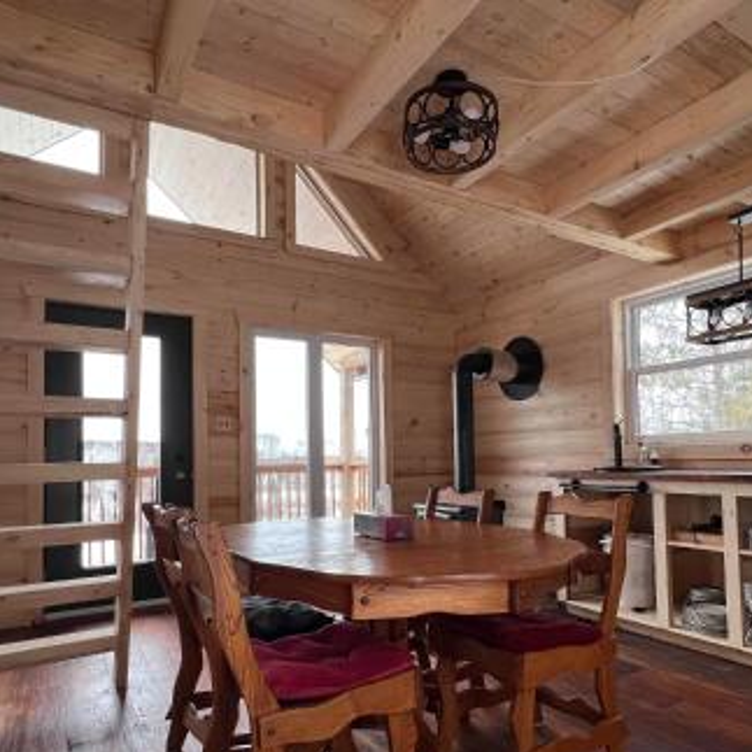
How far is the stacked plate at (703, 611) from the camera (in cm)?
314.1
